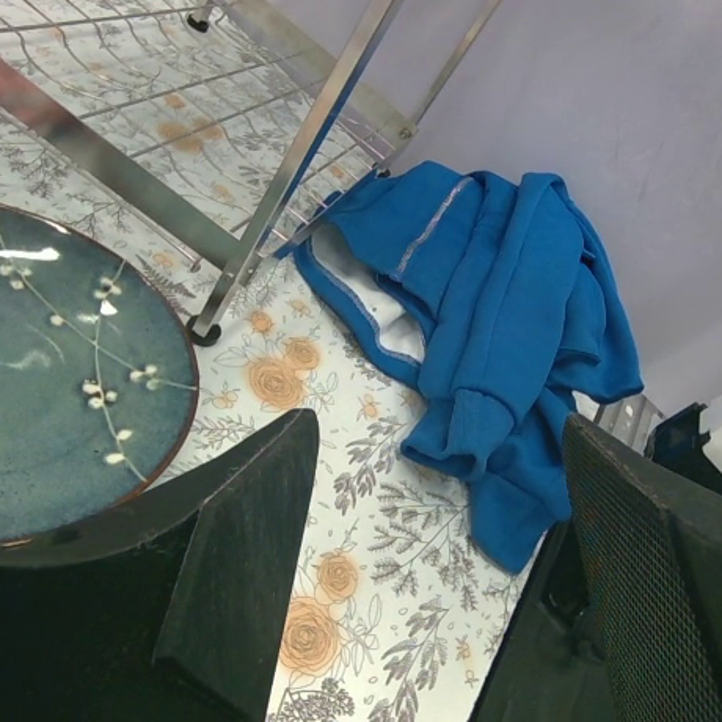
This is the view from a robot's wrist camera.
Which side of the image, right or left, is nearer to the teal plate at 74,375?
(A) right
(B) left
(B)
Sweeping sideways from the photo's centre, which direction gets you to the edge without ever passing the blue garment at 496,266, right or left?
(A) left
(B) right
(A)
